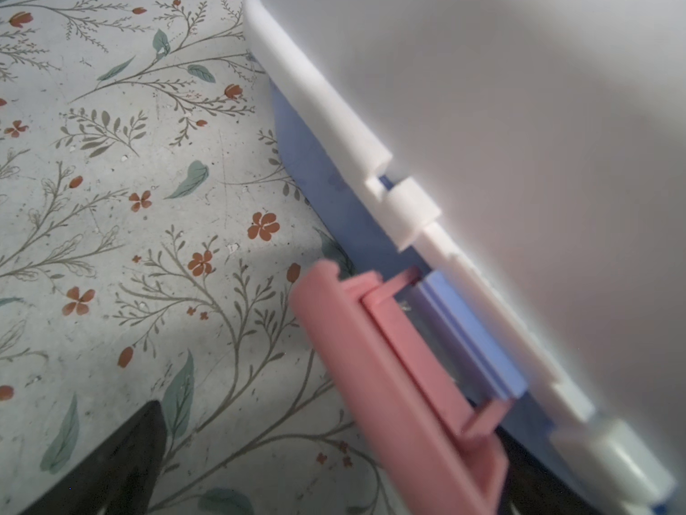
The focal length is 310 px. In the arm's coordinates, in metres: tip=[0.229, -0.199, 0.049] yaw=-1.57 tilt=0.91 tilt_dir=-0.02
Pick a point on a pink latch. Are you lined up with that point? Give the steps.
Pink latch: at (447, 438)
Going straight down, the gripper lands at: (302, 414)
Gap right in the image ≈ 0.025 m
Gap up in the image ≈ 0.000 m
Image right, in the arm's axes = (cos(yaw), sin(yaw)) = (cos(-1.57), sin(-1.57)) = (0.001, -1.000)
Image up, in the arm's axes = (-sin(yaw), cos(yaw)) = (1.000, 0.001)
Move = gap right · image right + gap up · image up = 0.025 · (0.001, -1.000) + 0.000 · (1.000, 0.001) = (0.000, -0.025) m
New position = tip + move = (0.229, -0.199) + (0.000, -0.025) = (0.229, -0.224) m
Length of the move = √(0.000² + (-0.025)²) = 0.025 m
Lined up (within 0.02 m)? 0.025 ≥ 0.02, so no
